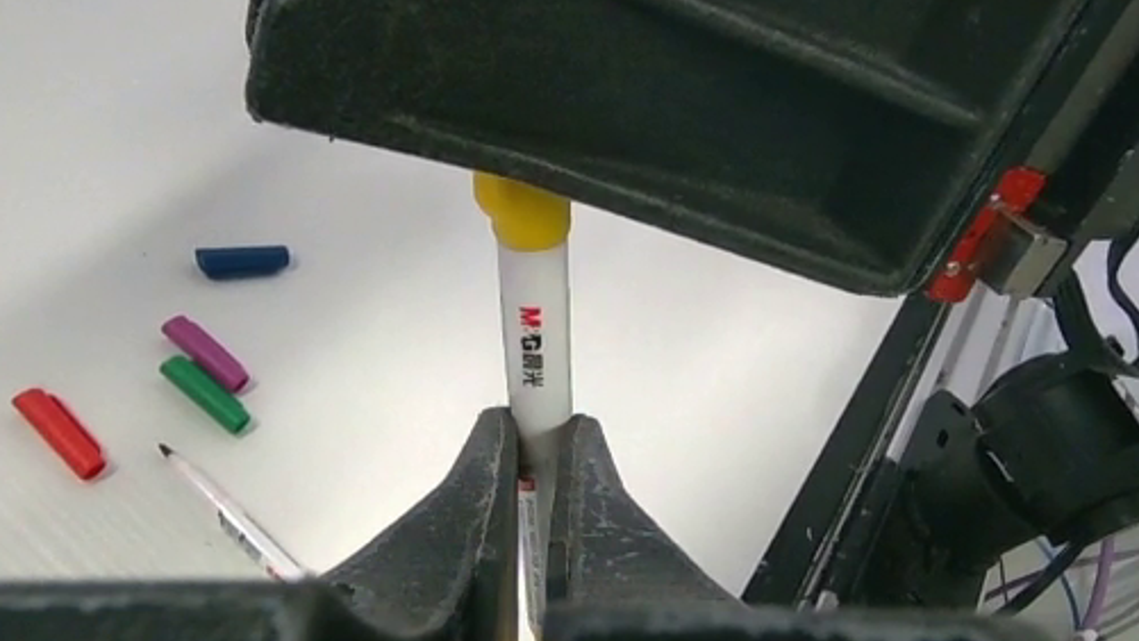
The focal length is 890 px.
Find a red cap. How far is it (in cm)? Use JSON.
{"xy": [51, 417], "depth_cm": 34.2}
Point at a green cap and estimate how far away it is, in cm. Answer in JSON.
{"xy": [221, 405], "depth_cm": 37.5}
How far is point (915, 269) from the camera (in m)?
0.108
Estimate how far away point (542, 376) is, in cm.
13.2
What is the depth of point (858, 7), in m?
0.096
